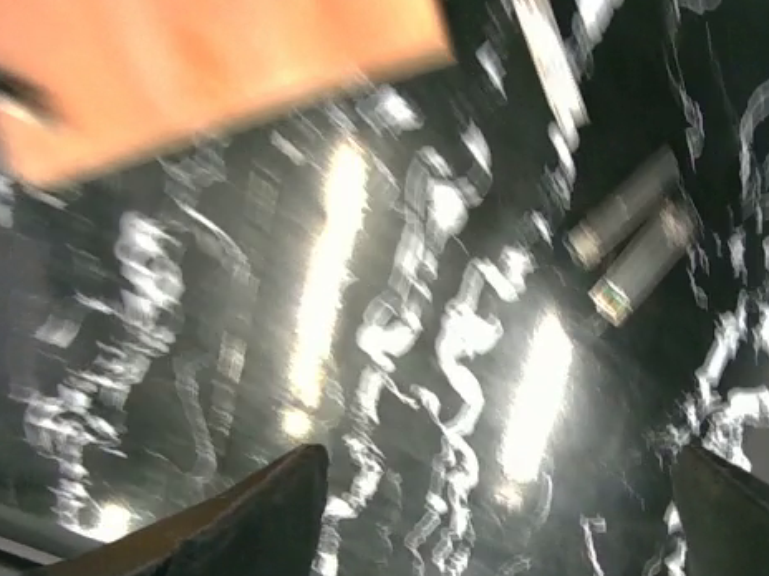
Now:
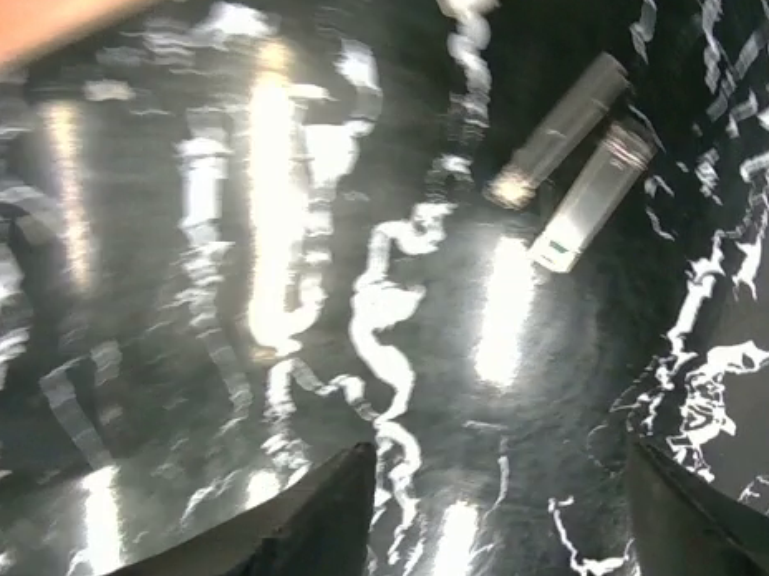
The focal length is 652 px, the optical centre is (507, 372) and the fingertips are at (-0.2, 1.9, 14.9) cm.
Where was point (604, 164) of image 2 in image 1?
[658, 232]
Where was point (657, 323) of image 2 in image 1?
[689, 368]
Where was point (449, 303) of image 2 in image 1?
[521, 337]
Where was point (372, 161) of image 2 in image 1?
[476, 220]
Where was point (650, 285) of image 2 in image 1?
[686, 336]
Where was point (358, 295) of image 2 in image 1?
[449, 324]
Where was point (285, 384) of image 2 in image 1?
[374, 394]
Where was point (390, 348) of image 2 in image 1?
[467, 370]
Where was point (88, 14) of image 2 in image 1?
[286, 93]
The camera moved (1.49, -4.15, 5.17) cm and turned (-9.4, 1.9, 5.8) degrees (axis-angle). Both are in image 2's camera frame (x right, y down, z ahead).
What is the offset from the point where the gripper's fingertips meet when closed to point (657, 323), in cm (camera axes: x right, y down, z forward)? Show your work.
Same point in image 1: (689, 368)
Lens distortion: small
Without the rotation = (689, 368) rotated by (9.4, -1.9, -5.8) degrees = (662, 243)
Parallax in y = 243 - 323 = -80 px
Pixels from centre = 243 - 372 = -129 px
Depth = (focal length * move down - pixels from centre * move ahead) / parallax = (652 * (-4.15) - (-129) * 5.17) / (-80) = (-2705.8 - (-666.93)) / (-80) = -2038.87 / (-80) = 25.5 cm
Right of the camera = (x - centre x) * depth / focal length = (657 - 507) * 25.5 / 652 = 5.9 cm
Down from the camera = (y - centre y) * depth / focal length = (323 - 372) * 25.5 / 652 = -1.9 cm
Offset = (right, down, depth) - fingertips = (5.9, -1.9, 25.5) - (-0.2, 1.9, 14.9) = (6.1, -3.8, 10.6) cm
Between the fingers? no
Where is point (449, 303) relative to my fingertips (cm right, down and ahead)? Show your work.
Same point in image 1: (521, 337)
Lens distortion: small
Without the rotation = (521, 337) rotated by (9.4, -1.9, -5.8) degrees = (490, 228)
Parallax in y = 228 - 303 = -75 px
Pixels from centre = 228 - 372 = -144 px
Depth = (focal length * move down - pixels from centre * move ahead) / parallax = (652 * (-4.15) - (-144) * 5.17) / (-75) = (-2705.8 - (-744.48)) / (-75) = -1961.32 / (-75) = 26.2 cm
Right of the camera = (x - centre x) * depth / focal length = (449 - 507) * 26.2 / 652 = -2.3 cm
Down from the camera = (y - centre y) * depth / focal length = (303 - 372) * 26.2 / 652 = -2.8 cm
Offset = (right, down, depth) - fingertips = (-2.3, -2.8, 26.2) - (-0.2, 1.9, 14.9) = (-2.1, -4.7, 11.3) cm
Between the fingers? no
